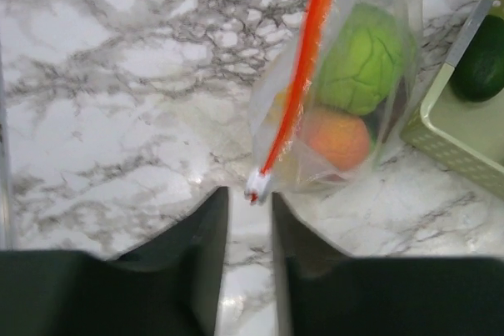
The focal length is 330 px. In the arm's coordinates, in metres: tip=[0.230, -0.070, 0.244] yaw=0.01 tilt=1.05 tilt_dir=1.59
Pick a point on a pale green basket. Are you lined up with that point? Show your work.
Pale green basket: at (471, 137)
Spot straight below the gripper: (259, 210)
Offset right in the image ≈ 0.245 m
Offset up in the image ≈ 0.080 m
Image right, in the arm's axes = (cos(yaw), sin(yaw)) = (cos(0.01), sin(0.01)) = (1.000, 0.010)
Image up, in the arm's axes = (-sin(yaw), cos(yaw)) = (-0.010, 1.000)
Move = offset right × image right + offset up × image up = 0.245 × (1.000, 0.010) + 0.080 × (-0.010, 1.000) = (0.244, 0.082) m
Target = tip + move = (0.230, -0.070) + (0.244, 0.082) = (0.474, 0.012) m
Distance to move = √(0.244² + 0.082²) = 0.257 m
Lined up (within 0.02 m)? 0.257 ≥ 0.02, so no
